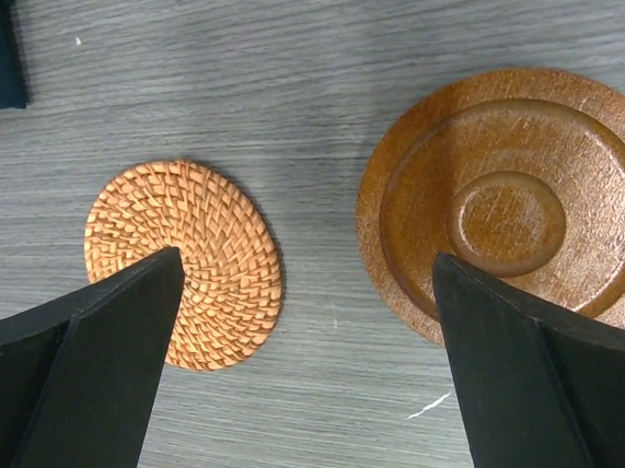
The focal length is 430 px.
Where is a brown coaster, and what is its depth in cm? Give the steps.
Position in the image: (163, 203)
Edge pixels: (112, 180), (264, 339)
Span in pixels = sqrt((264 - 112)^2 + (339 - 180)^2) = 220 px
Actual span ≈ 10.3 cm
Distance from the camera = focal length * actual span / span in pixels = 430 * 10.3 / 220 = 20.1 cm
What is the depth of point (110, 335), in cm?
9.5
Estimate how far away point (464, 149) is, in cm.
15.2
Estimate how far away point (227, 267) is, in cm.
19.4
